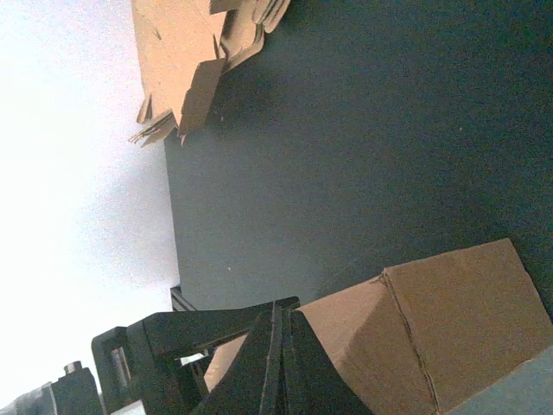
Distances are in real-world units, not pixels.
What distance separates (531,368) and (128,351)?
201 millimetres

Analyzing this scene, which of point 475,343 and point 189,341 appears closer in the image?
point 475,343

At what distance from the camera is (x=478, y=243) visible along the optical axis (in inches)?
7.16

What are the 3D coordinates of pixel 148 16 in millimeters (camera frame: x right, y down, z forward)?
(-207, -318, 556)

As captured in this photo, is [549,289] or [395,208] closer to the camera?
[549,289]

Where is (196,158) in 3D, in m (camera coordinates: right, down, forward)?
(-0.118, -0.077, 0.521)

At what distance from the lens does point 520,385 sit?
17.3 centimetres

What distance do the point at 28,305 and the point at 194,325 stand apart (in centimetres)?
62.6

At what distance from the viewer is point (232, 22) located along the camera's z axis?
1.146ft

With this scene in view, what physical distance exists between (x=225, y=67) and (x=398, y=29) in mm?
226

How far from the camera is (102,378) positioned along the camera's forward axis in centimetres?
15.8

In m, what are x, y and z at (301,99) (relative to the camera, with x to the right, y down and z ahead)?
(0.025, -0.094, 0.291)

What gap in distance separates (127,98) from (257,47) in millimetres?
469

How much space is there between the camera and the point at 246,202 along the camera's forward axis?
400mm

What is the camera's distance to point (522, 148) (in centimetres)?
15.9

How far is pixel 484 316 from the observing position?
135 millimetres

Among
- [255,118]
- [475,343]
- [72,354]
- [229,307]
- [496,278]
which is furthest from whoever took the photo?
[72,354]

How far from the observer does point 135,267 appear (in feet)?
2.357

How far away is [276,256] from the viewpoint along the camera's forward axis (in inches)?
14.24

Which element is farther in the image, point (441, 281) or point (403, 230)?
point (403, 230)

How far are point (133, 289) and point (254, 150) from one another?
0.504m

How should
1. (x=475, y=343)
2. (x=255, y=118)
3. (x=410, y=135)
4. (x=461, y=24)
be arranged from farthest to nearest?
(x=255, y=118) > (x=410, y=135) > (x=461, y=24) > (x=475, y=343)

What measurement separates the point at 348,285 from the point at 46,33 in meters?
0.701
